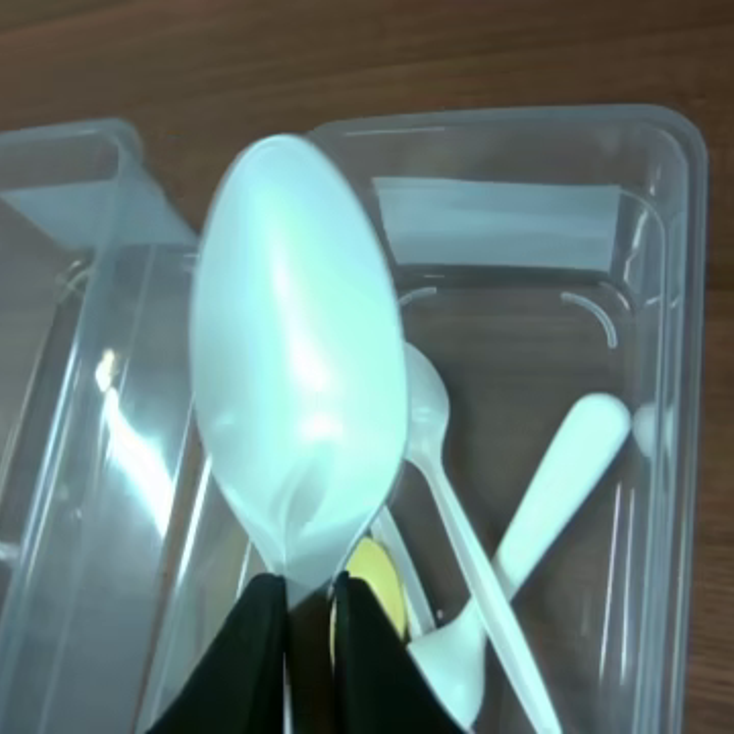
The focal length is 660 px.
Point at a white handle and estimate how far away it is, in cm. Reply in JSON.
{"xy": [596, 425], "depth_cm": 25.1}
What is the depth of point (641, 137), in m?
0.193
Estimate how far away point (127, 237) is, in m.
0.274
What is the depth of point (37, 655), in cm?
31.7
